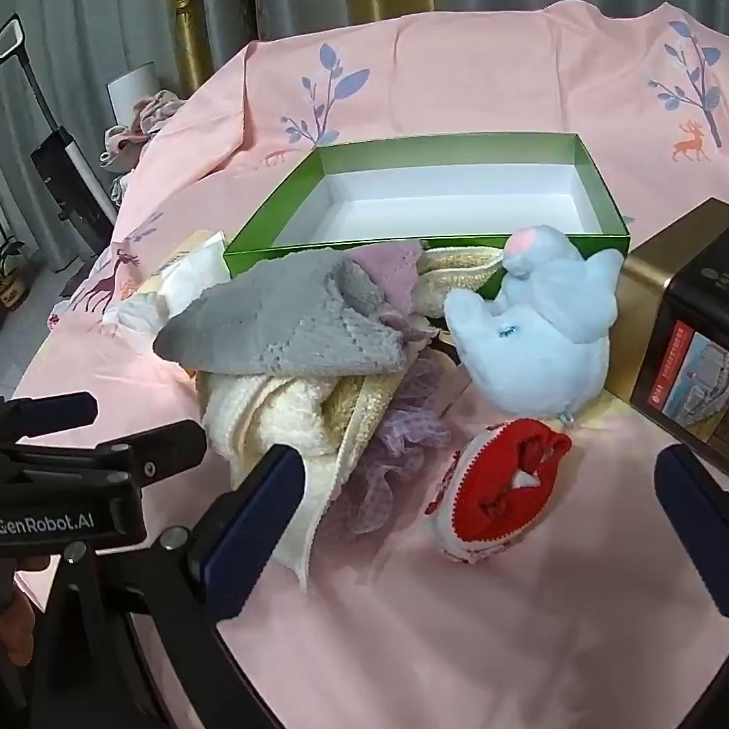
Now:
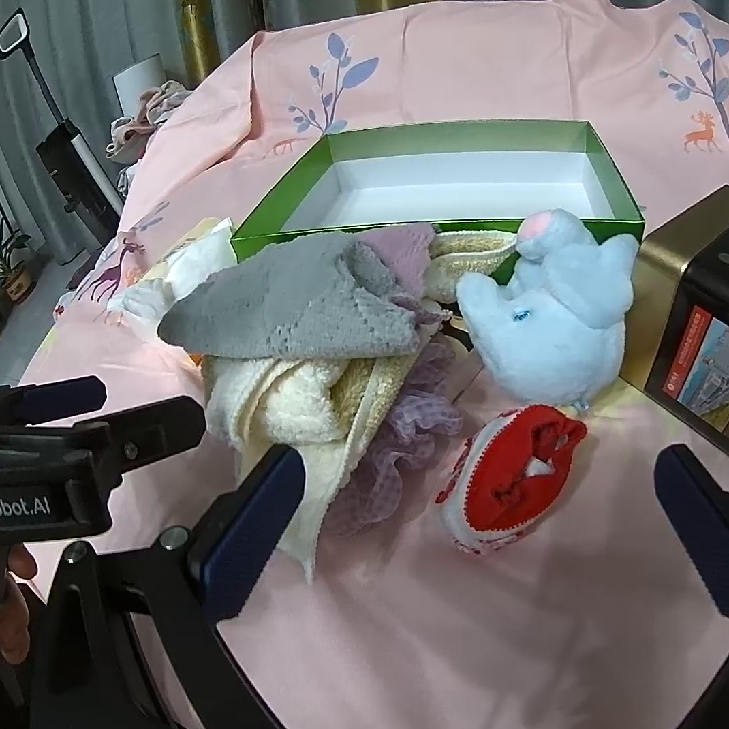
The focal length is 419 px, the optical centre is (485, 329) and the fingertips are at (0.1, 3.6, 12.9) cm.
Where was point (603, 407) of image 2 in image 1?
[589, 419]
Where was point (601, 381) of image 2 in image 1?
[585, 394]
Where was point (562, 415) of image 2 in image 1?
[547, 429]
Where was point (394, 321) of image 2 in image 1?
[381, 341]
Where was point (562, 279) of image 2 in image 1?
[547, 295]
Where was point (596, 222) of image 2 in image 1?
[582, 237]
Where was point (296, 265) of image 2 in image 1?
[288, 282]
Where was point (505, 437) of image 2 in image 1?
[492, 450]
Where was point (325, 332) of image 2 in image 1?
[315, 350]
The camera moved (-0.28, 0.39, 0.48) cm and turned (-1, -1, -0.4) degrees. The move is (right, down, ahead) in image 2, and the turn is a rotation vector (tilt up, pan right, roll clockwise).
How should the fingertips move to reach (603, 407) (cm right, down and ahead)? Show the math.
Same point in image 1: (589, 419)
Lens distortion: small
Corrected for the turn = (589, 419) rotated by (1, 1, 0.4) degrees = (596, 413)
Parallax in x = 596 - 603 = -7 px, too small to triangulate
Estimated depth ≈ 22.2 cm
Right of the camera ≈ 6.6 cm
Down from the camera ≈ 4.3 cm
From the fingertips = (right, down, depth) - fingertips = (6.6, 4.3, 22.2) - (0.1, 3.6, 12.9) = (6.5, 0.7, 9.3) cm
Between the fingers? no
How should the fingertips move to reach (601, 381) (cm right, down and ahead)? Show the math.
Same point in image 1: (585, 394)
Lens distortion: small
Corrected for the turn = (585, 394) rotated by (1, 1, 0.4) degrees = (592, 388)
Parallax in x = 592 - 601 = -9 px, too small to triangulate
Estimated depth ≈ 18.5 cm
Right of the camera ≈ 5.3 cm
Down from the camera ≈ 2.4 cm
From the fingertips = (right, down, depth) - fingertips = (5.3, 2.4, 18.5) - (0.1, 3.6, 12.9) = (5.2, -1.2, 5.6) cm
Between the fingers? no
